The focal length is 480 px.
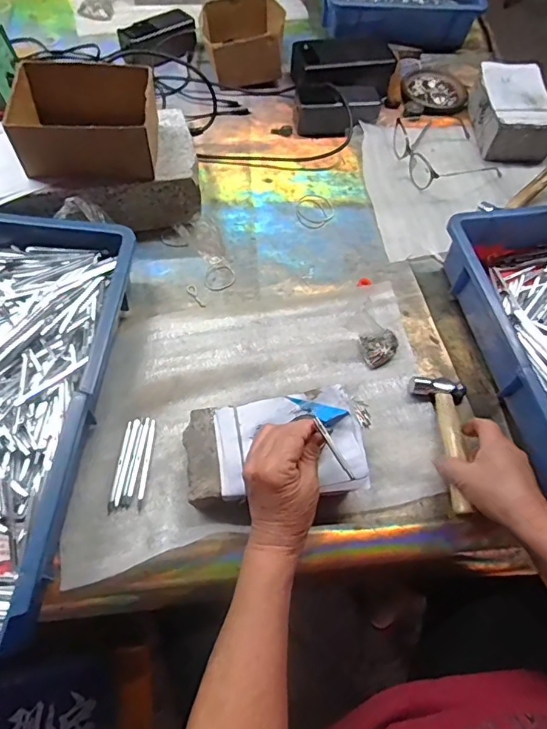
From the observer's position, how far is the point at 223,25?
0.84 m

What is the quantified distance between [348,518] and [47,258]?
434 mm

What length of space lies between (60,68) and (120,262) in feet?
0.81

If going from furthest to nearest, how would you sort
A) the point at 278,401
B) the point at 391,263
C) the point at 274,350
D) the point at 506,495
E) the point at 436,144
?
the point at 436,144
the point at 391,263
the point at 274,350
the point at 278,401
the point at 506,495

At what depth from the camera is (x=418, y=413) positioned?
528 mm

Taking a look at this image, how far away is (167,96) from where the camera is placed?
0.76 metres

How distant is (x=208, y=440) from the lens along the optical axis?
45.6 cm

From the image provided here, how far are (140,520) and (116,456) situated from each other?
0.229 ft

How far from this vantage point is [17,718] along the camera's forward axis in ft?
1.88

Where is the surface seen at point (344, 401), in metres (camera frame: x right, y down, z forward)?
(0.070, 0.036, 0.475)

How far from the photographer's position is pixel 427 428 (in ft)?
1.71

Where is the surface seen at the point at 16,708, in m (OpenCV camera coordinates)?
(-0.312, 0.416, 0.580)

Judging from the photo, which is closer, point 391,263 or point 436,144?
point 391,263

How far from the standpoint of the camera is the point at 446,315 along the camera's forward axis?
598mm

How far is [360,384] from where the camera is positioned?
0.54 meters

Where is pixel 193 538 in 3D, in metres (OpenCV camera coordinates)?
(-0.072, 0.157, 0.433)

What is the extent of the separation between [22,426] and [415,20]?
0.88 metres

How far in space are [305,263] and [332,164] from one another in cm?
19.7

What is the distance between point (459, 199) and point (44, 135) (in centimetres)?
54.5

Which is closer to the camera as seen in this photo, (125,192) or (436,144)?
(125,192)

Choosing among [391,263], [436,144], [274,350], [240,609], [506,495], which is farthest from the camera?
[436,144]

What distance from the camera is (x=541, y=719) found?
28.0 centimetres

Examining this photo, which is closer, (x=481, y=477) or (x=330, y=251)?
(x=481, y=477)
